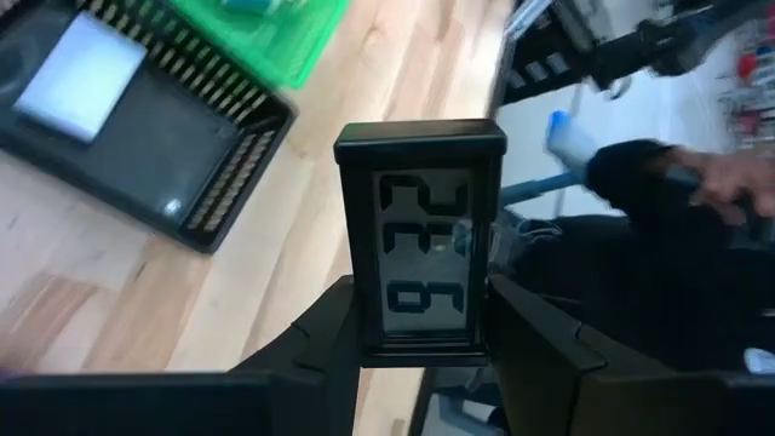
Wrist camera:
Q: The small black digital clock length?
A) 0.06 meters B) 0.09 meters C) 0.04 meters
A: A
Q: Estimate the camera's range to the black basket near <187, 66>.
A) 0.05 meters B) 0.14 meters C) 0.09 meters D) 0.25 meters
A: D
Q: How broad is the small black digital clock?
A) 0.02 meters B) 0.03 meters
A: B
